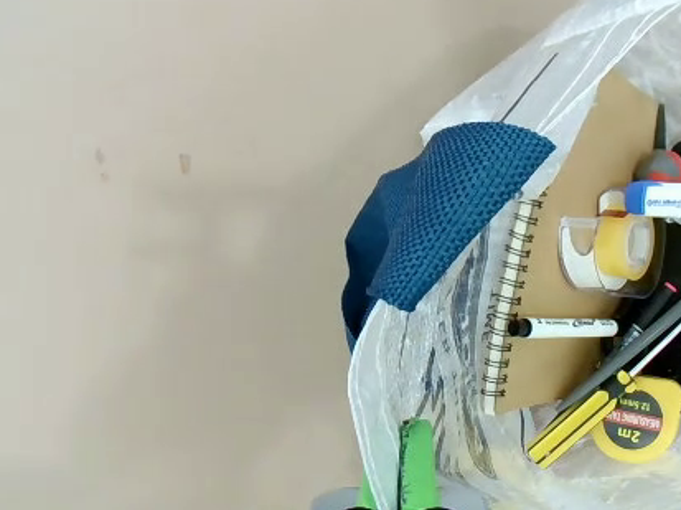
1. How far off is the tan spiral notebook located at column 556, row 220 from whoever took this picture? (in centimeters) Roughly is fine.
Roughly 21 centimeters.
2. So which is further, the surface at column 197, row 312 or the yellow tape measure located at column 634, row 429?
the surface at column 197, row 312
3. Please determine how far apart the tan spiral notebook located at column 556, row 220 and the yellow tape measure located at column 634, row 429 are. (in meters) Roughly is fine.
About 0.12 meters apart.
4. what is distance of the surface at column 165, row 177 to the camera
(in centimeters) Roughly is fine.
38 centimeters or so.
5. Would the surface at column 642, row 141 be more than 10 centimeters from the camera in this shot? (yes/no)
Yes.
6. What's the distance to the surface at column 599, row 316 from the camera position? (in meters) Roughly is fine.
0.24 meters.
